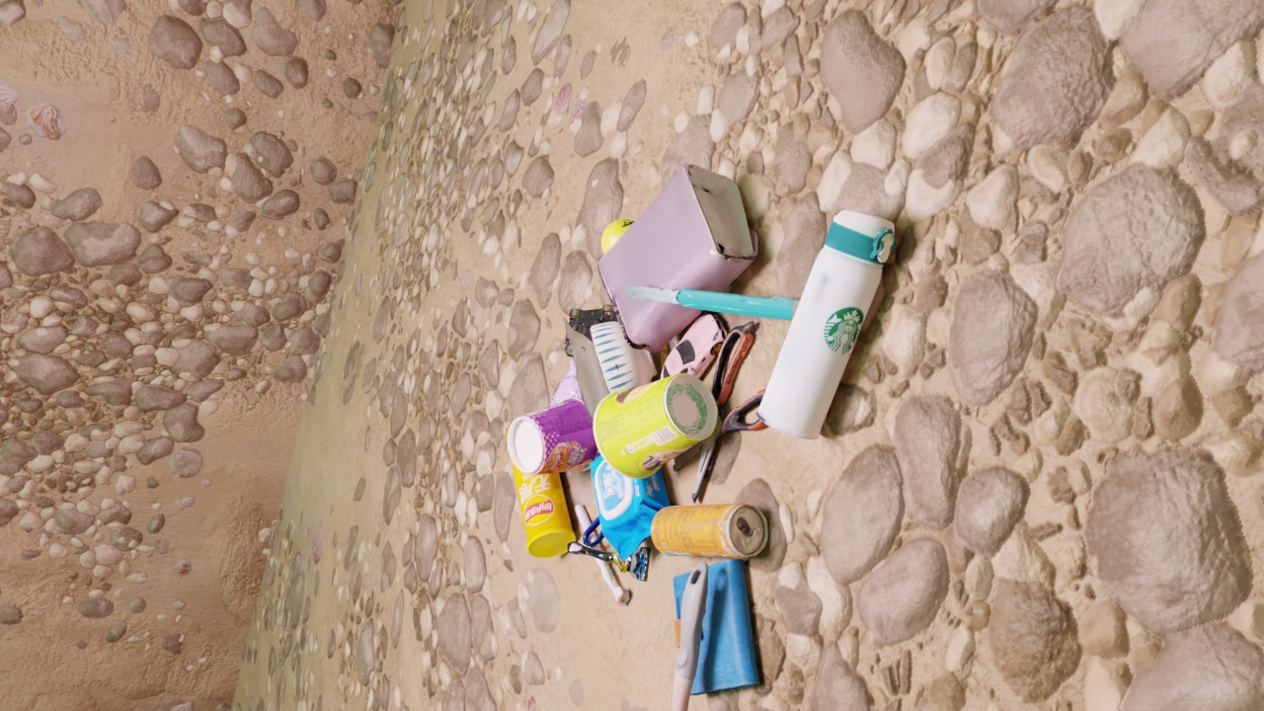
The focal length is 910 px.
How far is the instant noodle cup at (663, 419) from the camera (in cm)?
106.4
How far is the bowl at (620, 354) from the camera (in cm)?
118.4
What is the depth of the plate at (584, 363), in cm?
123.0
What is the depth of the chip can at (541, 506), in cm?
136.0
